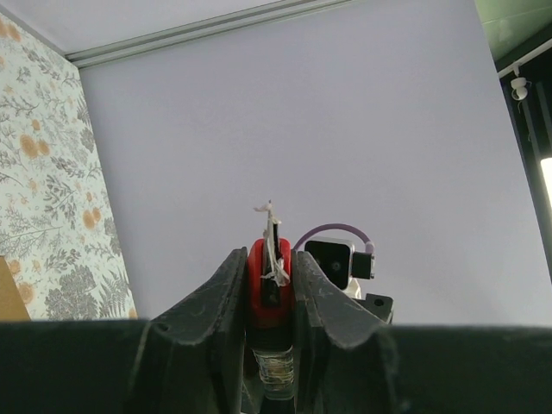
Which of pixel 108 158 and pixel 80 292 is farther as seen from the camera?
pixel 108 158

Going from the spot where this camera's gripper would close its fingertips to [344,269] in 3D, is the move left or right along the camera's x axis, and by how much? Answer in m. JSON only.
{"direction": "right", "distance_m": 0.060}

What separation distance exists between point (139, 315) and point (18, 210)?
0.41m

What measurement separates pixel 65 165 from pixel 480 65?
920 millimetres

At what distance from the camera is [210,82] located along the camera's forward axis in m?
0.87

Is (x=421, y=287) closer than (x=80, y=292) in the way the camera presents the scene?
No

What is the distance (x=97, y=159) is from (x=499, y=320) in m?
0.99

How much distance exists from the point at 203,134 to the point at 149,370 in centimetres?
87.1

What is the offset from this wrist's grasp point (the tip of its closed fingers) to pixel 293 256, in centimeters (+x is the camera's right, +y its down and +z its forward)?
(0.7, -0.3, -2.2)

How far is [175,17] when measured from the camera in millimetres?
815

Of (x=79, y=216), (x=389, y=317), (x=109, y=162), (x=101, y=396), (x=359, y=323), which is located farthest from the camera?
(x=109, y=162)

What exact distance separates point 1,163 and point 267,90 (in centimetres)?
54.8

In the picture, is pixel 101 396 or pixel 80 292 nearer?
pixel 101 396

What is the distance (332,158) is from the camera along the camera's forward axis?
0.86m

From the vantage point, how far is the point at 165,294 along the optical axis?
0.86 m

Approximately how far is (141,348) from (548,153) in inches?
104.39

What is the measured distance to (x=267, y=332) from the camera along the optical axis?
0.11 m

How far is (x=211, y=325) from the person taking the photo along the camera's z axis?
72 millimetres

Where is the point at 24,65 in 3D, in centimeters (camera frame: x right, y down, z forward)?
(-44.1, -24.9, 64.9)

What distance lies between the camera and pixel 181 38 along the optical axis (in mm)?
862

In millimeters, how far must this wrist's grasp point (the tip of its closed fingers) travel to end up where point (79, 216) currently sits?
670

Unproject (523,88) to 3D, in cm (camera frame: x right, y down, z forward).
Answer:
(150.0, -72.0, 222.4)

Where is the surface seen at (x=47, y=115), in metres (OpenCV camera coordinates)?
(-0.419, -0.168, 0.677)

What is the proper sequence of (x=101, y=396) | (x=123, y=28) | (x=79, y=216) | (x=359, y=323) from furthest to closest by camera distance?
1. (x=123, y=28)
2. (x=79, y=216)
3. (x=359, y=323)
4. (x=101, y=396)

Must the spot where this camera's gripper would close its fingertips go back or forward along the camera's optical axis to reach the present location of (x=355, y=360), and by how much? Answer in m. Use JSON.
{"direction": "back", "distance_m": 0.111}

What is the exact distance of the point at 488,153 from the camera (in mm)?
852

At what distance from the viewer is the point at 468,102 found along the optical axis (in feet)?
2.80
